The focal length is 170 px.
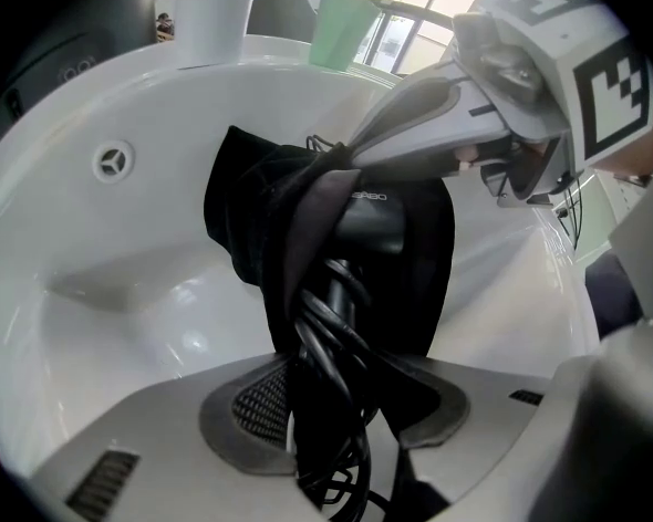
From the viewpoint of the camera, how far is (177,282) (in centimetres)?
12.8

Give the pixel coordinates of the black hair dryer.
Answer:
[374, 213]

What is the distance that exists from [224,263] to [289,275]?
4.11 inches

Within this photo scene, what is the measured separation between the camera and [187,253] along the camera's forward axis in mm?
134

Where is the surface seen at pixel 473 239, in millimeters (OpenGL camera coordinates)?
(196, 31, -179)

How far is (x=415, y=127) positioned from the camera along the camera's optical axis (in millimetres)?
71

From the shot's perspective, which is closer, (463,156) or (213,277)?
(463,156)

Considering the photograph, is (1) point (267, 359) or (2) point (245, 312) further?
(2) point (245, 312)

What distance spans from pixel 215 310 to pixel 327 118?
9.21 inches

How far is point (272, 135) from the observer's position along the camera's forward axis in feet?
0.438

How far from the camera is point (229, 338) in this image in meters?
0.123

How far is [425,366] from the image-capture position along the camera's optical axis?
0.059 metres

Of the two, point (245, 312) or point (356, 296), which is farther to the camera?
point (245, 312)

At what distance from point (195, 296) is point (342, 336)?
0.453 ft

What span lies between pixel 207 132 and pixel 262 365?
0.164 m

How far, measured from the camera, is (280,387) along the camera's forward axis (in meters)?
0.066

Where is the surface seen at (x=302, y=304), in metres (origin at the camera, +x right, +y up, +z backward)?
(-0.013, -0.023, -0.086)

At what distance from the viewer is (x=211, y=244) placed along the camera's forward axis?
0.492ft
